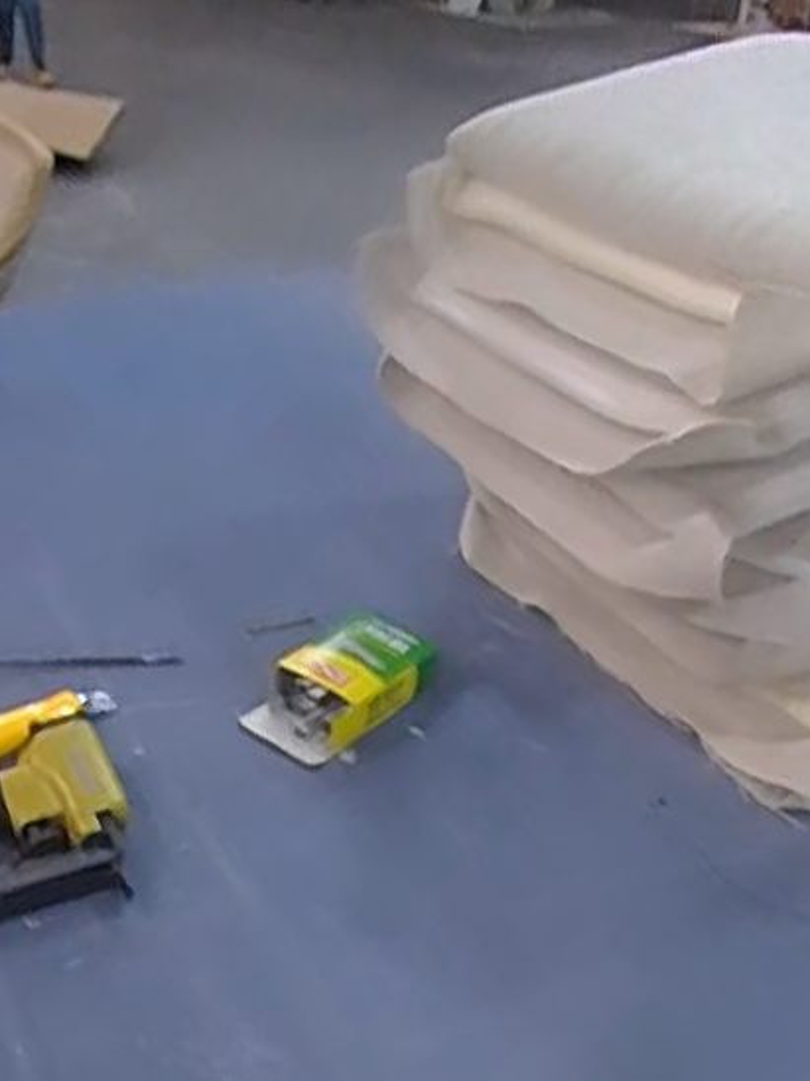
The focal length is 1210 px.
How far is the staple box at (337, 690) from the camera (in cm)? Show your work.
Edge pixels: (263, 741), (410, 630)
Real span ~ 14.0 cm
Span in pixels = sqrt((410 - 263)**2 + (741 - 630)**2) = 184 px
Distance = focal length * real span / span in pixels = 1210 * 14.0 / 184 = 92.1 cm
